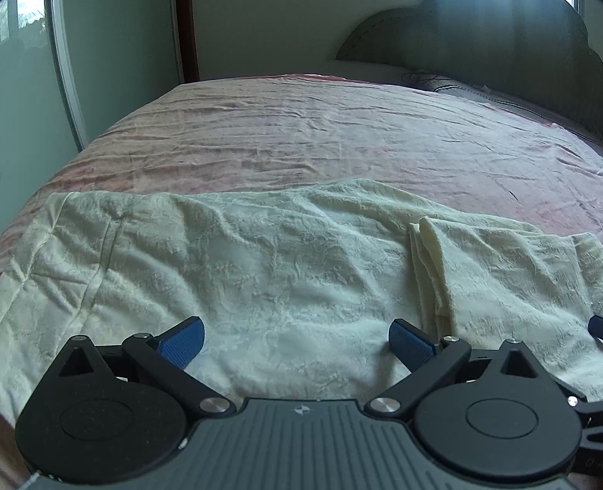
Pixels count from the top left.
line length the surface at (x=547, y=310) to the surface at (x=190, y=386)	228 mm
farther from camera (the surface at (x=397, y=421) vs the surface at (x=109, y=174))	the surface at (x=109, y=174)
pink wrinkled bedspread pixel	(x=305, y=128)
